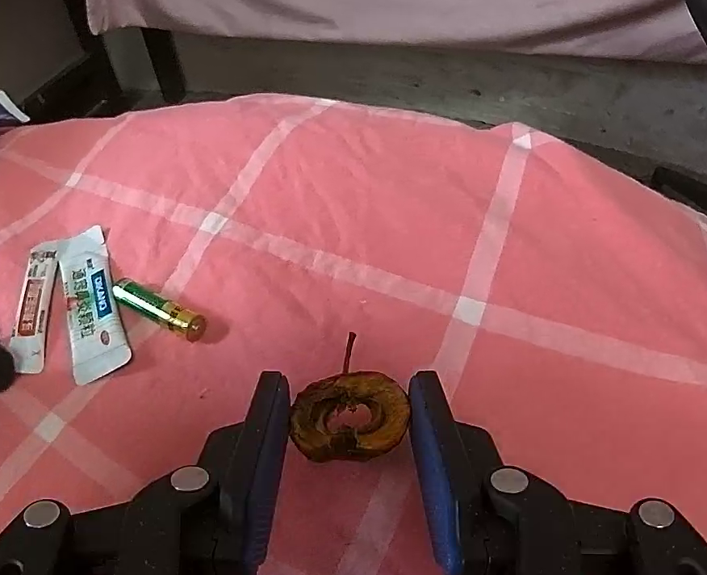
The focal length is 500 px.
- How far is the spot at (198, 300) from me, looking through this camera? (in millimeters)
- 169 mm
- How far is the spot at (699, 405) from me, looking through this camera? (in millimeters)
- 125 mm
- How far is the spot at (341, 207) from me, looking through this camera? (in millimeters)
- 188 mm
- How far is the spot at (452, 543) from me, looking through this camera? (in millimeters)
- 70 mm
